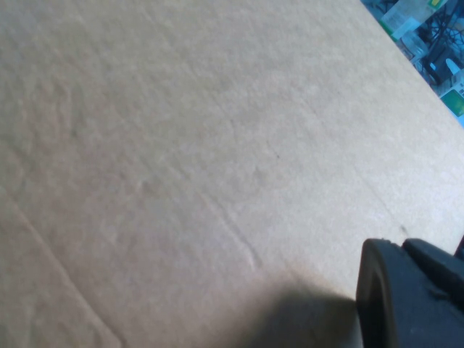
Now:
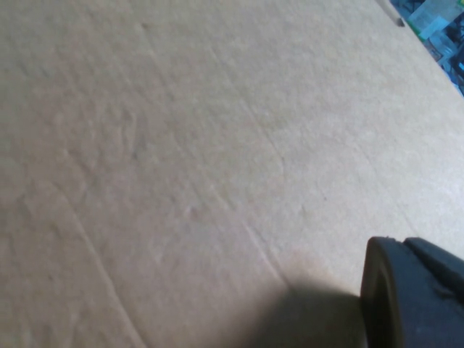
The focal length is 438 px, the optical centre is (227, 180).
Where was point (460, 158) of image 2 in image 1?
[432, 159]
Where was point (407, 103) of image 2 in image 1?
[380, 103]
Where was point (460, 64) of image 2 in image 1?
[431, 64]
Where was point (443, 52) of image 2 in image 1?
[415, 52]
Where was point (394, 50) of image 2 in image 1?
[366, 50]
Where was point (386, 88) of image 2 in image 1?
[359, 89]
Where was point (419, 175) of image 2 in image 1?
[392, 177]
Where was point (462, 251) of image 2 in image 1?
hidden
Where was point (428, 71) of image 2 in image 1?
[400, 71]
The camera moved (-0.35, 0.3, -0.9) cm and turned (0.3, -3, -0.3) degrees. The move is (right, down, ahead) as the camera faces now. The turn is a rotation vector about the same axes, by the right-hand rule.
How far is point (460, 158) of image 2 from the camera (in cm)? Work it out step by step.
In image 1: (432, 159)
Lens distortion: small
Corrected for the turn = (432, 159) rotated by (-0.3, 3, 0.3) degrees = (461, 162)
Parallax in y = 162 − 158 = 4 px, too small to triangulate
Estimated depth ≈ 28.2 cm
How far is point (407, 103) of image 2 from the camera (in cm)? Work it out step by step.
In image 1: (380, 103)
Lens distortion: small
Corrected for the turn = (380, 103) rotated by (-0.3, 3, 0.3) degrees = (406, 105)
Parallax in y = 105 − 103 = 2 px, too small to triangulate
Estimated depth ≈ 28.2 cm
